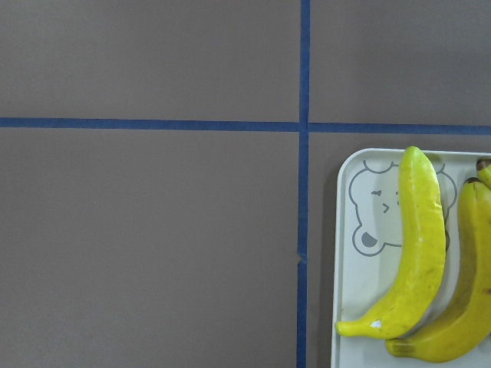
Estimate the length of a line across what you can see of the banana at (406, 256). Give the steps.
True span ≈ 16.1 cm
Edge pixels: (374, 337), (437, 181)
Span in pixels = √((437 − 374)² + (337 − 181)²) = 168 px
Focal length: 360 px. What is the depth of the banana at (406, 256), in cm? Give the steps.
Depth = focal length × true span ÷ span in pixels = 360 × 16.1 ÷ 168 = 34.5 cm
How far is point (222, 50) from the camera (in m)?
0.367
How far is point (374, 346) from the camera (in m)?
0.367
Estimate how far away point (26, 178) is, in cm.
36.3
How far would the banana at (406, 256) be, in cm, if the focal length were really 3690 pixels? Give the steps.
Depth = focal length × true span ÷ span in pixels = 3690 × 16.1 ÷ 168 = 353.6 cm
